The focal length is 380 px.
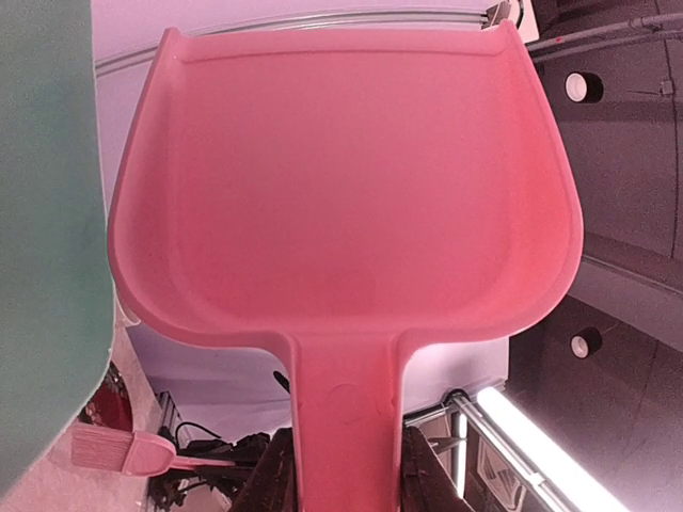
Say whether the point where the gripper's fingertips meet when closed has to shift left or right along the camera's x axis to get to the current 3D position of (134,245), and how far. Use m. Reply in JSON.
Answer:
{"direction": "left", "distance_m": 0.060}

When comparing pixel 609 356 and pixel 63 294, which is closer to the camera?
pixel 63 294

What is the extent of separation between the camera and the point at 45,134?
0.125 meters

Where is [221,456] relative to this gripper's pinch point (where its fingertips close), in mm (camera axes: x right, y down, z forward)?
(-144, 184, 292)

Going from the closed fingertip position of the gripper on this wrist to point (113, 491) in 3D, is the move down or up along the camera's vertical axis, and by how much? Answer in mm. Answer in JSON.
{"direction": "down", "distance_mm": 294}

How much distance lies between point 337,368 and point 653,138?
274.0 centimetres

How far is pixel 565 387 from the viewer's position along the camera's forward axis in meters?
3.134

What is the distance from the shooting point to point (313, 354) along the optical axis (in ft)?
0.252

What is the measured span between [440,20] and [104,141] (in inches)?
29.76

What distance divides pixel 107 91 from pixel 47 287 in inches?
28.05

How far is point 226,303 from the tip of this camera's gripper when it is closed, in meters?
0.057

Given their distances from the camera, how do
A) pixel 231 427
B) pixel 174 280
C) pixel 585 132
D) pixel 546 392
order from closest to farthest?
pixel 174 280 → pixel 231 427 → pixel 585 132 → pixel 546 392

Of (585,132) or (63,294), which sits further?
(585,132)

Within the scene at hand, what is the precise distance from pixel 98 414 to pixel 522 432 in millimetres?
852

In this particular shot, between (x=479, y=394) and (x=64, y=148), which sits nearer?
(x=64, y=148)

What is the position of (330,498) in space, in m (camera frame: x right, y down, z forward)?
(-0.003, 0.053, 0.071)

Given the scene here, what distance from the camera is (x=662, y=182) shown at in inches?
70.39

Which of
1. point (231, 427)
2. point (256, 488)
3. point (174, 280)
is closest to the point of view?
point (256, 488)

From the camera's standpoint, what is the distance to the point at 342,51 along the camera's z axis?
13.0 cm

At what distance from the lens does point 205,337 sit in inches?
3.21

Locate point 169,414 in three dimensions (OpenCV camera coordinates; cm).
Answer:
(-40.0, 36.4, 75.8)

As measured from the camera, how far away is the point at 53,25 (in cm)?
11.8

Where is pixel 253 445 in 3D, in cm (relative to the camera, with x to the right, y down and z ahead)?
(-10.8, 22.9, 41.1)

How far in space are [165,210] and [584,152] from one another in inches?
125.37

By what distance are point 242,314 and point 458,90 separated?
0.110m

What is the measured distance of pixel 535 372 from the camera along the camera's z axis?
11.442ft

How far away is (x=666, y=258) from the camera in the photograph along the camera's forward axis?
72.87 inches
